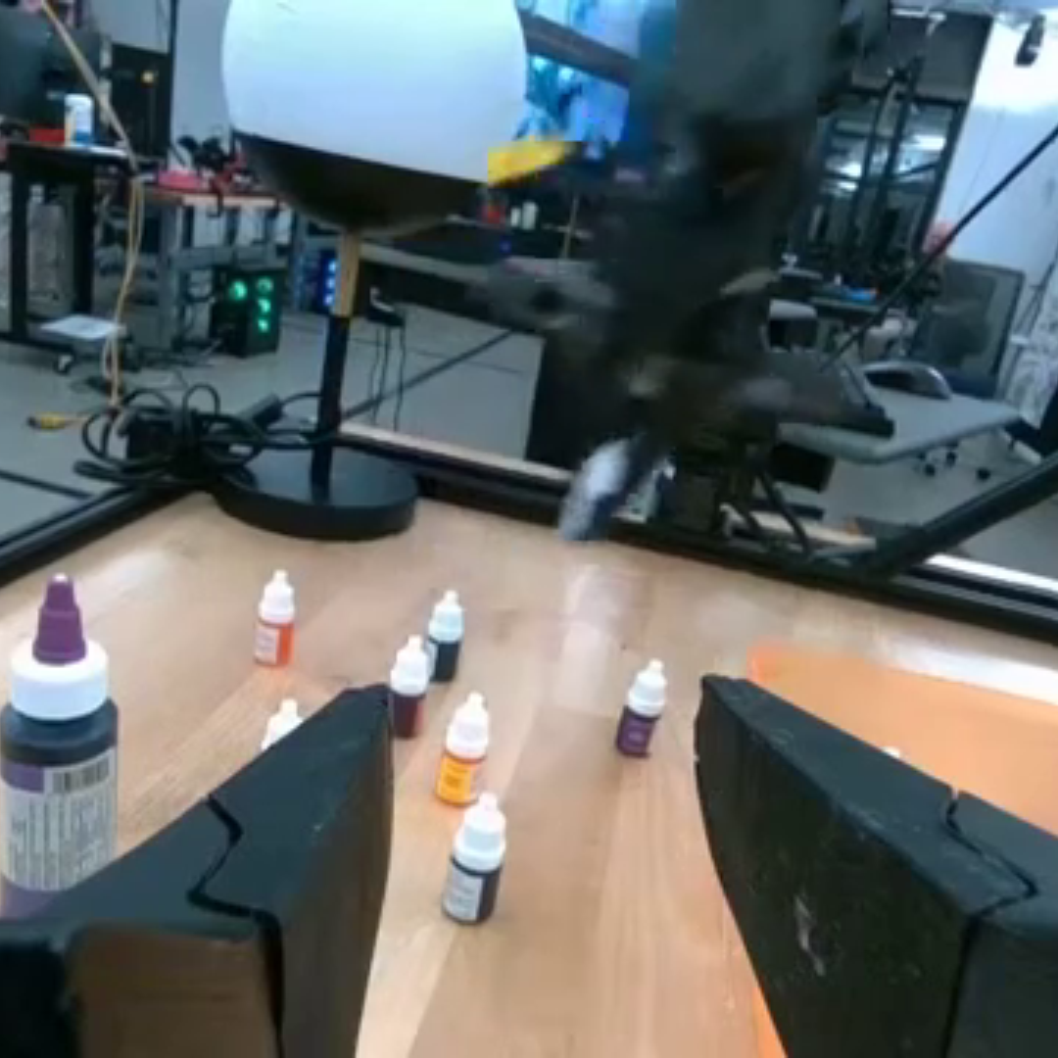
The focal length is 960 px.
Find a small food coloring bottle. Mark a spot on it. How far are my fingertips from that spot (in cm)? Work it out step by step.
Where the fingertips would meet: pixel (537, 706), depth ≈ 11.0 cm
Small food coloring bottle: pixel (471, 730), depth ≈ 39.7 cm
Forward = object depth - fingertip depth = 39.7 - 11.0 = 28.7 cm
Right of the fingertips ≈ -0.1 cm
Down from the fingertips ≈ 6.0 cm
Distance = √(forward² + right² + down²) = √(28.7² + (-0.1)² + 6.0²) = 29.3 cm
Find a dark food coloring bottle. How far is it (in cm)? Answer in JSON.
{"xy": [412, 659], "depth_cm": 43.7}
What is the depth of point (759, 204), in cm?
38.0
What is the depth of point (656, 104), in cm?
37.6
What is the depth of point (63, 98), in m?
4.10
